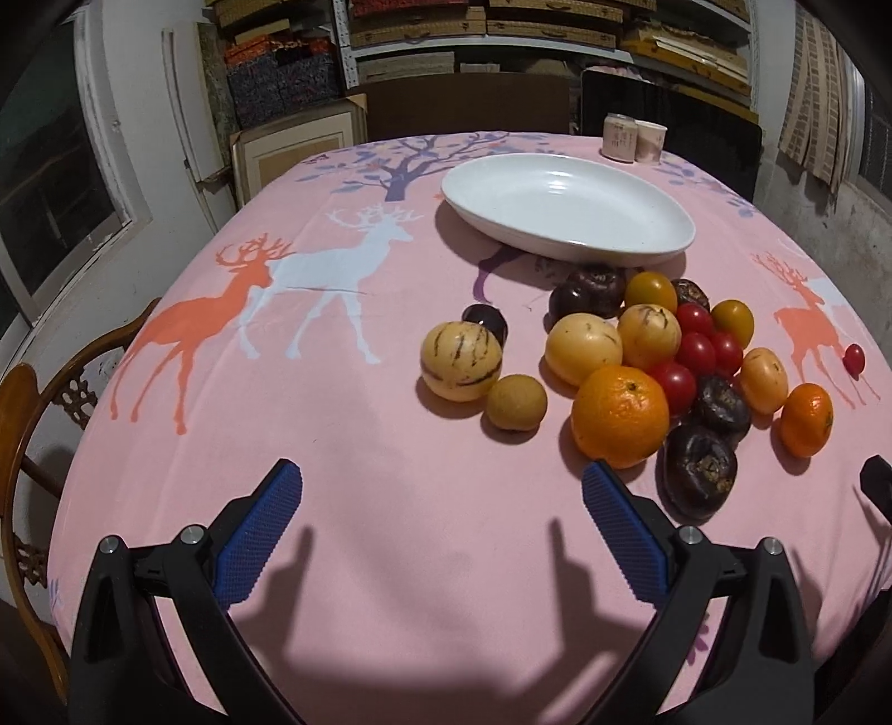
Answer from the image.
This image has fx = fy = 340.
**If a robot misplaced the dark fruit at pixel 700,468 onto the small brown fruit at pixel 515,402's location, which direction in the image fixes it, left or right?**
Right.

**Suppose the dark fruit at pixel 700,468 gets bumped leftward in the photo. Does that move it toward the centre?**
Yes.

